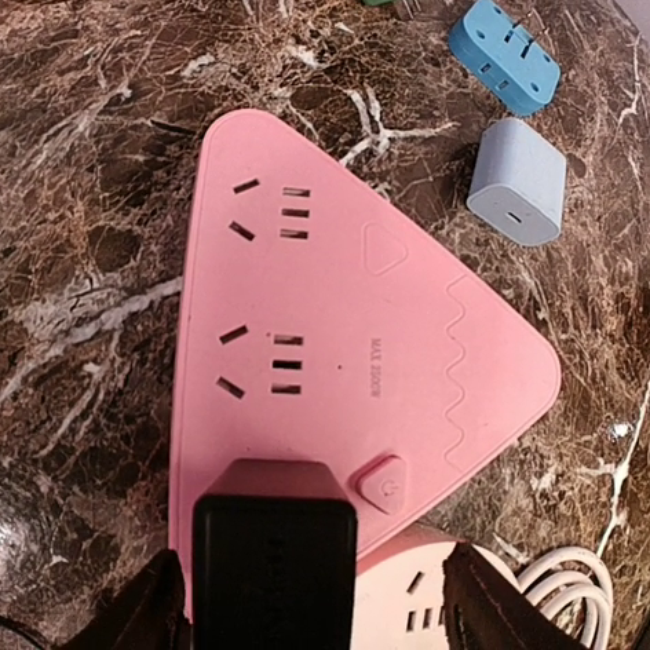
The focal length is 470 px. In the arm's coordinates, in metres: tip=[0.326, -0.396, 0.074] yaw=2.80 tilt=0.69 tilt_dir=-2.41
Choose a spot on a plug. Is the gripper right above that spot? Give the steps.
Plug: pixel (492, 44)
Where the gripper would land: (316, 571)
Offset right in the image ~ 0.118 m
Offset up in the image ~ 0.212 m
Image right, in the arm's axes = (cos(yaw), sin(yaw)) = (cos(2.80), sin(2.80)) = (-0.942, 0.335)
Image up, in the arm's axes = (-sin(yaw), cos(yaw)) = (-0.335, -0.942)
Move = offset right * image right + offset up * image up = 0.118 * (-0.942, 0.335) + 0.212 * (-0.335, -0.942) = (-0.182, -0.160) m
New position = tip + move = (0.326, -0.396) + (-0.182, -0.160) = (0.144, -0.556) m
Distance to move = sqrt((-0.182)**2 + (-0.160)**2) = 0.242 m
Lined up (within 0.02 m)? 0.242 >= 0.02, so no
